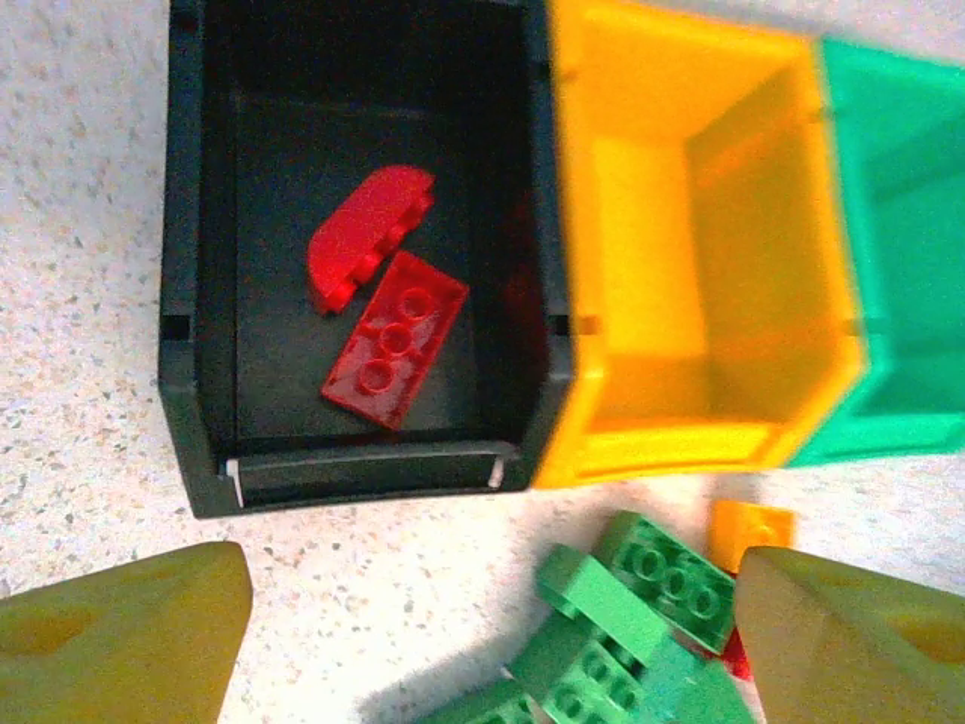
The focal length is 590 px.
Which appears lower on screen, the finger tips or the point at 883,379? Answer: In the image, the finger tips appear lower than the point at 883,379.
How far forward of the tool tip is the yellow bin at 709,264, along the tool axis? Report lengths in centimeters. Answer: Around 21.6 cm to go.
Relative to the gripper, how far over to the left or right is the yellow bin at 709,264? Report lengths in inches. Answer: From here, 4.2 in right.
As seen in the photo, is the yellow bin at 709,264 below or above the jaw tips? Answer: The yellow bin at 709,264 appears above the jaw tips in the photo.
